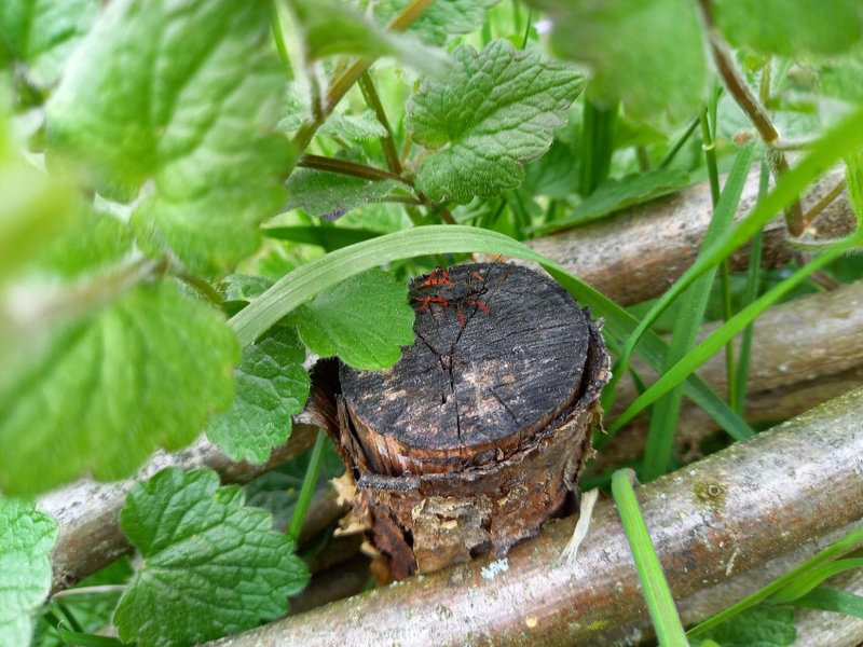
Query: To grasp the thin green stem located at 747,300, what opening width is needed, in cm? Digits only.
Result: 0.3
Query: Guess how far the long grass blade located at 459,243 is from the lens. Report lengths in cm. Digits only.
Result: 31.3
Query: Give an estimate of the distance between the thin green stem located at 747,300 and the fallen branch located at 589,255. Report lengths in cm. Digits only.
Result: 5.4
